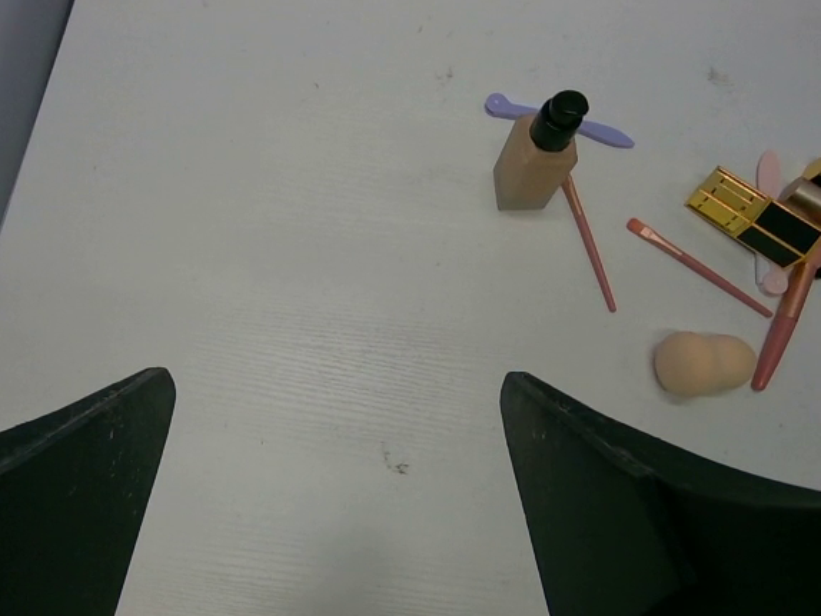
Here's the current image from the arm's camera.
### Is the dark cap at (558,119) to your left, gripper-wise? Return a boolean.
False

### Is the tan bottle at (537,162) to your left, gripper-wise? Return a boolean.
False

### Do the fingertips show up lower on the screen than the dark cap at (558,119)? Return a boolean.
True

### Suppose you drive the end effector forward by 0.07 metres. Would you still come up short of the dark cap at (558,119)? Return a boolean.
True

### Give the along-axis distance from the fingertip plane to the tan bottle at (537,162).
~7.2 inches

